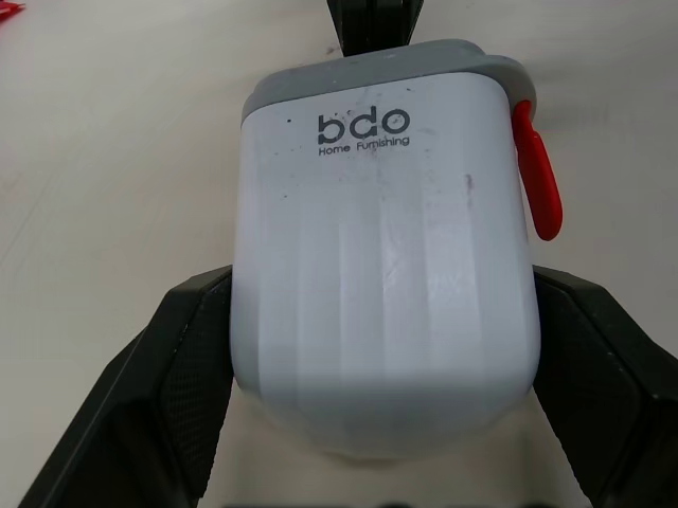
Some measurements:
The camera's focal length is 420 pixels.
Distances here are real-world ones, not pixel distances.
Measured point to point, pixel (283, 217) and pixel (267, 292) are 1.6 centimeters apart.
Pixel (394, 60) sits 9.0 centimeters from the camera.
The image puts pixel (373, 118) at a depth of 8.5 centimeters.
The straight-line distance between pixel (373, 118) and pixel (394, 60) is 1.6 centimeters.
Measured from the camera, pixel (267, 292) is 7.8 centimeters away.
The z-distance from the camera to pixel (518, 394) is 6.9 centimeters.
The distance of pixel (518, 394) from pixel (501, 270) is about 2.1 centimeters.
